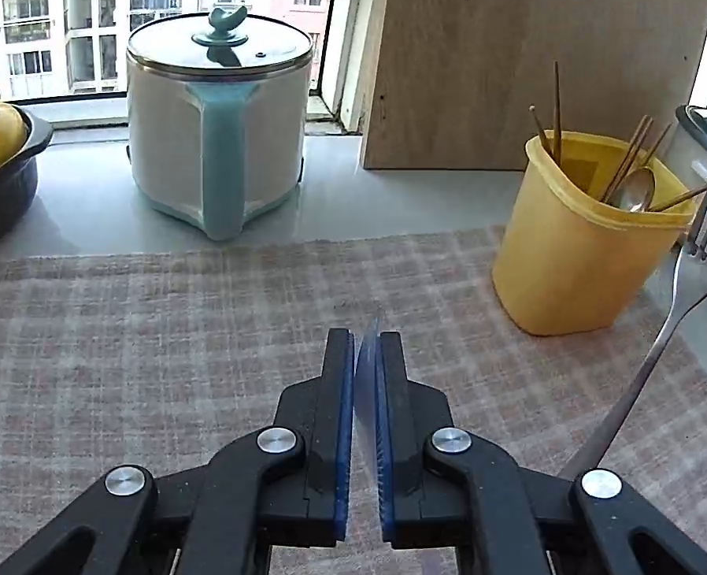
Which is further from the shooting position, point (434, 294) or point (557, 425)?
point (434, 294)

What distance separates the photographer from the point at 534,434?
325mm

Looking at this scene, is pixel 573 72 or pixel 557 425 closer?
pixel 557 425

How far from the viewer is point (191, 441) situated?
28.2 centimetres

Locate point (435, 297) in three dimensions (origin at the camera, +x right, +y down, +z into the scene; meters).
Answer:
(0.070, 0.009, 0.408)

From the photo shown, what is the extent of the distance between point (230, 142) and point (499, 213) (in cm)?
32.0

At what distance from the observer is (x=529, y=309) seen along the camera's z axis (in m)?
0.379

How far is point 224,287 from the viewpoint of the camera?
1.232 ft

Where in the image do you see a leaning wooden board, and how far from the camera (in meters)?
[532,9], 0.459 meters

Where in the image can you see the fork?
[654, 339]

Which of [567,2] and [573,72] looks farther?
[573,72]

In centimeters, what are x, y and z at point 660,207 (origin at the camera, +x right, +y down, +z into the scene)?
(26.5, -6.1, 35.3)

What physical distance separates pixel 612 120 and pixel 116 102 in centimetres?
66.8

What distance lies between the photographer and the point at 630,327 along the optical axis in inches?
16.29

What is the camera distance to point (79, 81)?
1.619ft

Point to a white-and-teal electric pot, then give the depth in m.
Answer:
(217, 119), 0.313 m

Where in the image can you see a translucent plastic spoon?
(368,355)

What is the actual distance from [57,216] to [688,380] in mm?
614

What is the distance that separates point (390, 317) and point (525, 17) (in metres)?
0.375

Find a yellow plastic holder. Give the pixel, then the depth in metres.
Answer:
(583,241), 0.309 metres

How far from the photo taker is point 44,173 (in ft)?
1.422

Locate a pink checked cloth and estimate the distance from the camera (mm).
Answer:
(44, 371), 287 mm

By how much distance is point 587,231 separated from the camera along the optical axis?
301 millimetres
